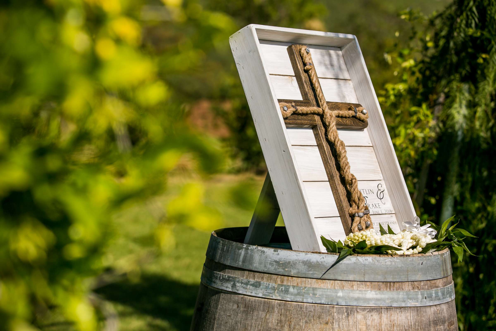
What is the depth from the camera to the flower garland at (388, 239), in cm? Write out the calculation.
Edges: (346, 236), (436, 240)
Actual size across the line of sight ≈ 21.9 cm
Size in the image = √((436 - 346)² + (240 - 236)²) = 90 px
Focal length ≈ 1420 px
Distance from the camera = focal length · actual size / size in the image = 1420 · 21.9 / 90 = 345.5 cm
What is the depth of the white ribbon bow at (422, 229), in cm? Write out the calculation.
Edges: (402, 222), (437, 232)
Actual size across the line of sight ≈ 8.8 cm
Size in the image = √((437 - 402)² + (232 - 222)²) = 36 px
Distance from the camera = focal length · actual size / size in the image = 1420 · 8.8 / 36 = 347.1 cm
